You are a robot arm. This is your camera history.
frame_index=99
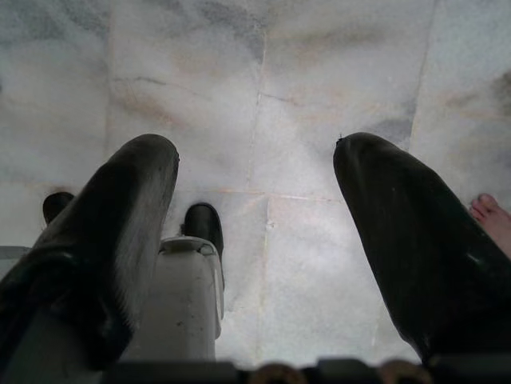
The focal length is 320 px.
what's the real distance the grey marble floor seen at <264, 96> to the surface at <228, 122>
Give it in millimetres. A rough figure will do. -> 84 mm
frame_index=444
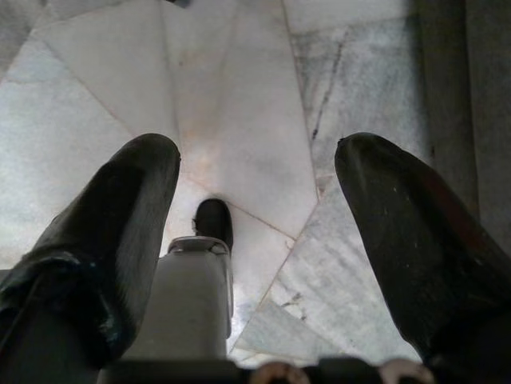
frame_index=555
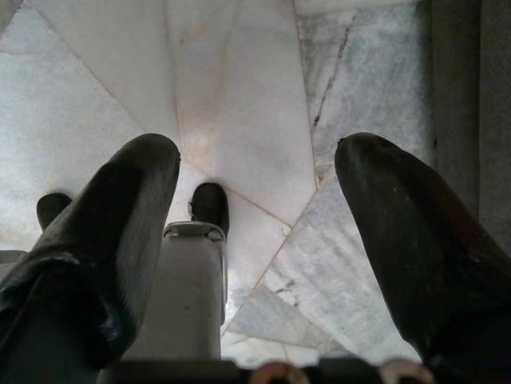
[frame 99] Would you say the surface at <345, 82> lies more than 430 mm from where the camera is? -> Yes
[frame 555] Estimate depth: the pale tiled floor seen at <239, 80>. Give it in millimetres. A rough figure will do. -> 609 mm
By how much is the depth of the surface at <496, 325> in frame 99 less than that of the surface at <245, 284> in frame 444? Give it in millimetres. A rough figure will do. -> 583 mm
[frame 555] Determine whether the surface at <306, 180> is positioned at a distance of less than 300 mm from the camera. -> No
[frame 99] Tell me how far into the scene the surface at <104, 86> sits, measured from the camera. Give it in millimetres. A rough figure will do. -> 592 mm
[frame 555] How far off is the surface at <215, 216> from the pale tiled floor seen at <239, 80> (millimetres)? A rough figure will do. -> 259 mm
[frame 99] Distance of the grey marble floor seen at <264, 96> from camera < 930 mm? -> Yes
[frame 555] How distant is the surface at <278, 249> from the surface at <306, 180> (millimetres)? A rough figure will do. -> 151 mm
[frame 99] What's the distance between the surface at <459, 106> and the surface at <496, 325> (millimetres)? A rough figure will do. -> 718 mm
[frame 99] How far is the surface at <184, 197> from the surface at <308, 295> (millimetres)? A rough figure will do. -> 318 mm
